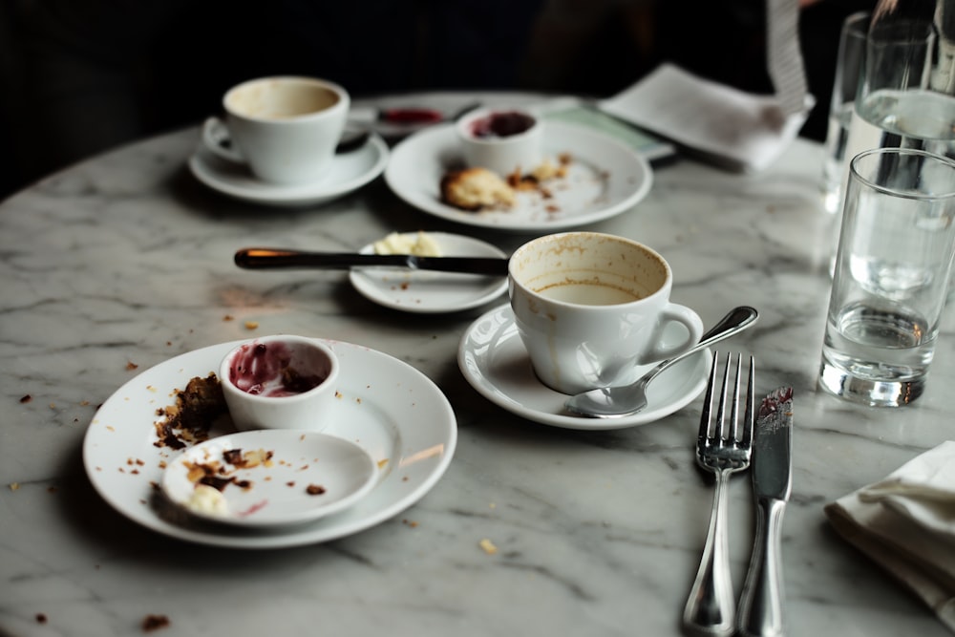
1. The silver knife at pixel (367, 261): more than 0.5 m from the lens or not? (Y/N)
Y
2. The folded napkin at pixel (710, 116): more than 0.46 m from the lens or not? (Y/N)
Y
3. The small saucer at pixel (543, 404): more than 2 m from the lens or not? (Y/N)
N
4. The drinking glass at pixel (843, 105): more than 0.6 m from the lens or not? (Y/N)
Y
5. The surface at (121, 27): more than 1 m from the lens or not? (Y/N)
Y
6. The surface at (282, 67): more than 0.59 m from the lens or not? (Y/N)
Y
